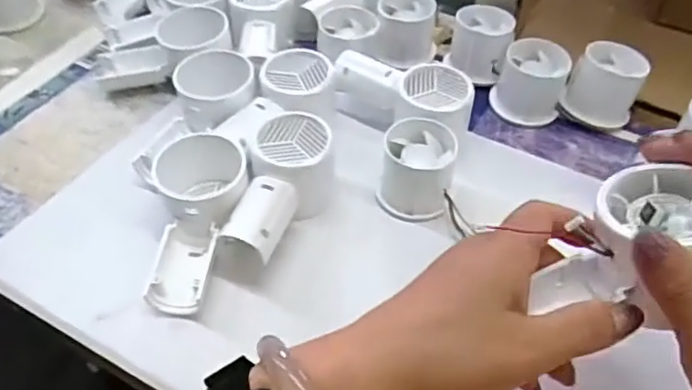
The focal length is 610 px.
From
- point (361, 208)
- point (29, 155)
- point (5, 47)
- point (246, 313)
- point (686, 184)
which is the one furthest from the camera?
point (5, 47)

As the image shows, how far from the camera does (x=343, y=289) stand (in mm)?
392

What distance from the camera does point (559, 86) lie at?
48.5 cm

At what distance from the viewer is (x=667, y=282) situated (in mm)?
241

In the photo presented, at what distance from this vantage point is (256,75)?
46.5 centimetres

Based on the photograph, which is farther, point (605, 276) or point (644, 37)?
point (644, 37)

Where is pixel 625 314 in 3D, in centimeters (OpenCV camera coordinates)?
(12.0, 5.1, 26.0)

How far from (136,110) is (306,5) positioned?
17.1 centimetres

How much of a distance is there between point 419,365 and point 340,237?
0.182m

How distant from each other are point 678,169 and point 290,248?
0.764 ft

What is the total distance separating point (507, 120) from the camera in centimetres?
50.4

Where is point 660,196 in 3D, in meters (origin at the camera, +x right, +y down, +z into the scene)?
(0.148, 0.001, 0.284)

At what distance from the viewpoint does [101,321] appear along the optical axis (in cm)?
38.4

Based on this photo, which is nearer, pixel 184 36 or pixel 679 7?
pixel 184 36

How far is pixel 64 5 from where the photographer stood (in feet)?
2.033

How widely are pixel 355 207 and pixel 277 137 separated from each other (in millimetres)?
73

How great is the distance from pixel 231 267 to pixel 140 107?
18.5 cm

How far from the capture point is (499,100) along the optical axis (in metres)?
0.508

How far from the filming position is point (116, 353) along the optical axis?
1.202ft

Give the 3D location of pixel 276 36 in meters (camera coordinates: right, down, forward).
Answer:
(-0.061, -0.137, 0.529)

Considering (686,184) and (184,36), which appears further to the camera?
(184,36)

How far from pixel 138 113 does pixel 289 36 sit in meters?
0.147

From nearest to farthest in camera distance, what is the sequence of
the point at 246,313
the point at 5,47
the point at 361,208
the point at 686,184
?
the point at 686,184
the point at 246,313
the point at 361,208
the point at 5,47
